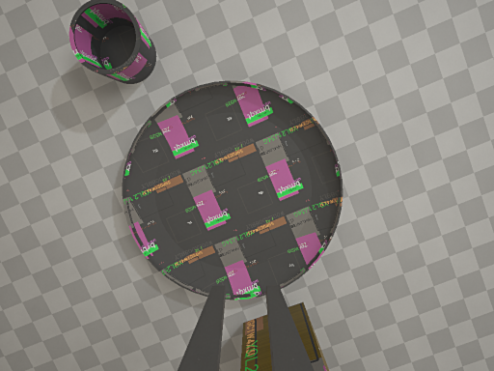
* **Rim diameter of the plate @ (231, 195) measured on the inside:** 19.2 centimeters
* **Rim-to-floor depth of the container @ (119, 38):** 3.3 centimeters
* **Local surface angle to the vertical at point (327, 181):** 63 degrees
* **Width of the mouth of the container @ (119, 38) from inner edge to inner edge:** 4.7 centimeters
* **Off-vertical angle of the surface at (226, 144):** 90 degrees
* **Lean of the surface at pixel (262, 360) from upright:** 0 degrees
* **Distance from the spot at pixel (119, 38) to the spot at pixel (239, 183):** 16.3 centimeters
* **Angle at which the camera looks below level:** 83 degrees
